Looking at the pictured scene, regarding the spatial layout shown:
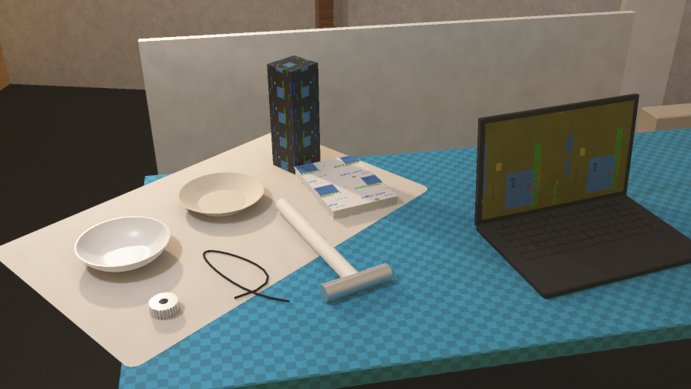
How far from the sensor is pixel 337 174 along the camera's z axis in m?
1.338

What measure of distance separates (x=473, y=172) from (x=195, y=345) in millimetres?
675

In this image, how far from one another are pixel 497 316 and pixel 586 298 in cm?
14.4

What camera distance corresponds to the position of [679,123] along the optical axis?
2.352m

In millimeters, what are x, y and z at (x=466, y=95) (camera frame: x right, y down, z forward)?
(311, -253, 1803)

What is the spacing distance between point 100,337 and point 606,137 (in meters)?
0.876

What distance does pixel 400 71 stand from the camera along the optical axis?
5.698 feet

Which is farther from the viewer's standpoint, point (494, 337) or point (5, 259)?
point (5, 259)

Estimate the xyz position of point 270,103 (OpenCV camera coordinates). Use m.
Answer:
(-0.144, -0.174, 1.350)

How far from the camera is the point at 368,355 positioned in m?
0.931

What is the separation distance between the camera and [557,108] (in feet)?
3.803

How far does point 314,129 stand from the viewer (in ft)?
4.506

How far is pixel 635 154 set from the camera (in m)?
1.451

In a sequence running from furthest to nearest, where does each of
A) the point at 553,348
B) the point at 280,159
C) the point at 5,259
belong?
the point at 280,159 > the point at 5,259 > the point at 553,348

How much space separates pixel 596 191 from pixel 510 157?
0.668 ft

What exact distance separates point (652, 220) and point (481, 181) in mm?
308

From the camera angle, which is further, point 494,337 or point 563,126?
point 563,126

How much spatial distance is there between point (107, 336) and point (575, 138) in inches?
31.71

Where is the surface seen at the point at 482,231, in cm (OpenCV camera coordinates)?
(22.8, 6.2, 117.6)

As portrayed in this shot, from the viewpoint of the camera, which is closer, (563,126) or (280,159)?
(563,126)

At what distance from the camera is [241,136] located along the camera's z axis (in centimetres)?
174.1

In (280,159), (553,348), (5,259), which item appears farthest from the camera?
(280,159)

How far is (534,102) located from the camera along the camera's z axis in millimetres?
1849
